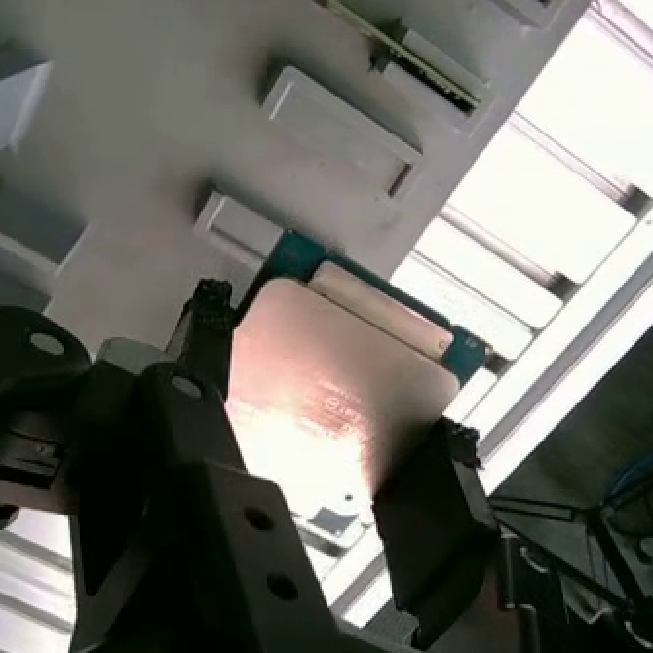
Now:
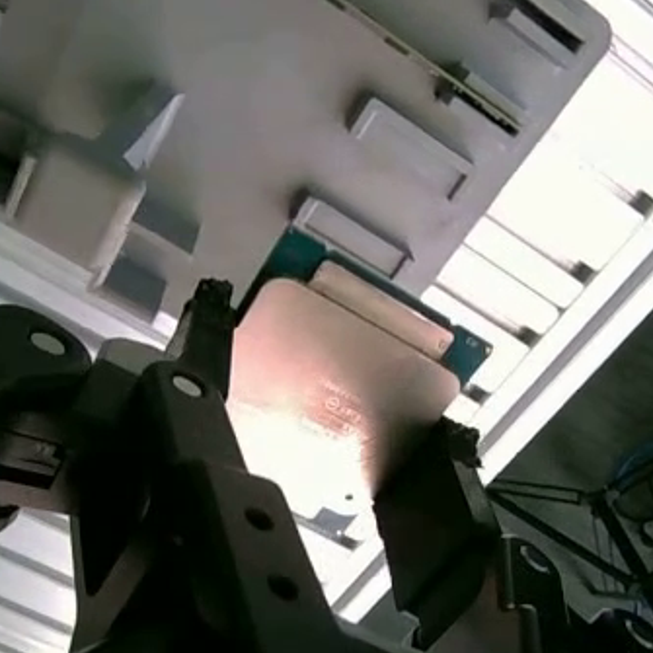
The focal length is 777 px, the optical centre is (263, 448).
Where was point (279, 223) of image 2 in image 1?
[183, 223]
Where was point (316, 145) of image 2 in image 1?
[223, 128]
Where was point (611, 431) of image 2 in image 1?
[605, 444]
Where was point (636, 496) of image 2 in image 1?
[632, 512]
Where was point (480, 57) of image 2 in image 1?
[425, 12]
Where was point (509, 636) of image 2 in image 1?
on the gripper
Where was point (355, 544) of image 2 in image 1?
hidden
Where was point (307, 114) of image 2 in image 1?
[209, 87]
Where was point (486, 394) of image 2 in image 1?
hidden
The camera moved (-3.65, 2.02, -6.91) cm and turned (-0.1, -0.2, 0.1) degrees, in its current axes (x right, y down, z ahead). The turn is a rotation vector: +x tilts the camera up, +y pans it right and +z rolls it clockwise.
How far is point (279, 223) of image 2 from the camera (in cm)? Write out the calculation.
Same point in image 1: (183, 223)
Lens distortion: small
With the camera's turn undone = (183, 223) rotated by (0.1, 0.2, -0.1) degrees = (185, 222)
Shift in x = 185 - 279 = -94 px
Pixels from centre = 185 - 263 = -78 px
Depth = (focal length * move right - pixels from centre * move ahead) / shift = (777 * (-3.65) - (-78) * (-6.91)) / (-94) = (-2836.05 - 538.98) / (-94) = -3375.03 / (-94) = 35.9 cm
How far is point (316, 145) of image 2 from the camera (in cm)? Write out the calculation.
Same point in image 1: (223, 128)
Lens distortion: small
With the camera's turn undone = (223, 128) rotated by (0.1, 0.2, -0.1) degrees = (225, 127)
Shift in x = 225 - 316 = -91 px
Pixels from centre = 225 - 263 = -38 px
Depth = (focal length * move right - pixels from centre * move ahead) / shift = (777 * (-3.65) - (-38) * (-6.91)) / (-91) = (-2836.05 - 262.58) / (-91) = -3098.63 / (-91) = 34.1 cm
